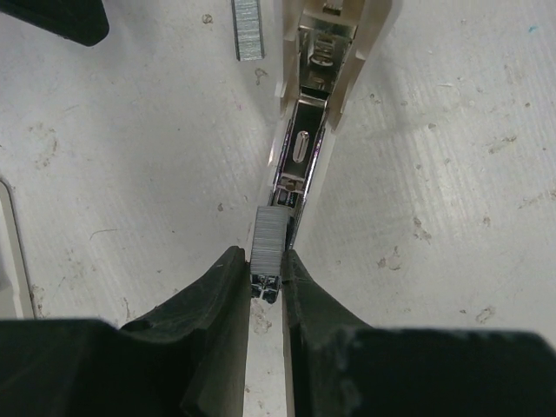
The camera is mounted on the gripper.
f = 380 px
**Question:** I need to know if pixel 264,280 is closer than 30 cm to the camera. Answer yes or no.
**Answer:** yes

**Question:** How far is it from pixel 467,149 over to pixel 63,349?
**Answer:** 19.7 cm

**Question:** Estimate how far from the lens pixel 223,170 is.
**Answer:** 19.9 cm

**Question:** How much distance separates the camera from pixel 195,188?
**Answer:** 20.2 cm

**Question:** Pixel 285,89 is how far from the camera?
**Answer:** 13.7 cm

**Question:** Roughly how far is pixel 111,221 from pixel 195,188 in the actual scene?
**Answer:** 5.2 cm

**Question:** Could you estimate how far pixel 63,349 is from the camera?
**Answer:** 3.2 cm

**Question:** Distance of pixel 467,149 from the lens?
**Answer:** 18.7 cm

